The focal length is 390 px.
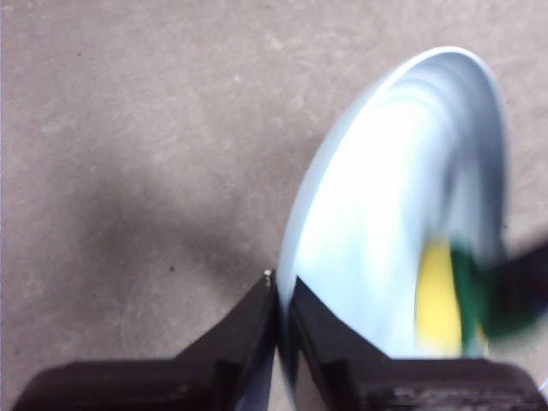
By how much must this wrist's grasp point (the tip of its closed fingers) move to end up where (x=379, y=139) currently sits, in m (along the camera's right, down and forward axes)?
(0.042, -0.055, 0.032)

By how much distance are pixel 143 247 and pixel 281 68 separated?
25.8 cm

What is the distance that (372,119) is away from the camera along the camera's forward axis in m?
0.16

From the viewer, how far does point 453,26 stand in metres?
0.56

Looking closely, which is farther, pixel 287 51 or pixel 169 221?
pixel 287 51

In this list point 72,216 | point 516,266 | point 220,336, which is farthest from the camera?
point 72,216

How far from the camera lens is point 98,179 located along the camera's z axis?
339 mm

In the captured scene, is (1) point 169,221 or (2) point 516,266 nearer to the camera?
(2) point 516,266

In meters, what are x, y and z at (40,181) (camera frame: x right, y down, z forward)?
(-0.201, -0.021, 0.328)

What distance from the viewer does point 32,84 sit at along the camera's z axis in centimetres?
36.7

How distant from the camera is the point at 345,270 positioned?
0.16 meters

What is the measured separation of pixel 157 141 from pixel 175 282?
13.9 cm

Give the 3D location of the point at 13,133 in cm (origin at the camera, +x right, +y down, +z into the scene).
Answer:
(-23.4, -6.4, 34.2)

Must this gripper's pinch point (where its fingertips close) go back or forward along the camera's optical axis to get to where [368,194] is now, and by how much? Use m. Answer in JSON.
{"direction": "forward", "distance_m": 0.034}

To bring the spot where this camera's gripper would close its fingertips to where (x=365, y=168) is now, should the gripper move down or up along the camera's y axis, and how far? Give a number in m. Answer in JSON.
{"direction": "up", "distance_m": 0.043}

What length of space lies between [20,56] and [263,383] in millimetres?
417

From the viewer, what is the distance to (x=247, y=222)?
350mm

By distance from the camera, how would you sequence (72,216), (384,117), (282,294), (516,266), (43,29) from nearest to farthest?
(282,294) < (384,117) < (516,266) < (72,216) < (43,29)

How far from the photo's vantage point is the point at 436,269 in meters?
0.19

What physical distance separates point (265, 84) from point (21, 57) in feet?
0.79

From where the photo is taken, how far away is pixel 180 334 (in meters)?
0.30

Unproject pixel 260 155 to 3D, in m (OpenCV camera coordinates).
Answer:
(-0.020, -0.051, 0.389)

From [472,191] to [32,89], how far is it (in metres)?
0.38

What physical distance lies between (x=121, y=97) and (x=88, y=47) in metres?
0.07

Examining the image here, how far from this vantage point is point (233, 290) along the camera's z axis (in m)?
0.32

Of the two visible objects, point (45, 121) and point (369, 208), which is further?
point (45, 121)

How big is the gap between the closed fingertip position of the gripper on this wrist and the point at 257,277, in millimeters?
199
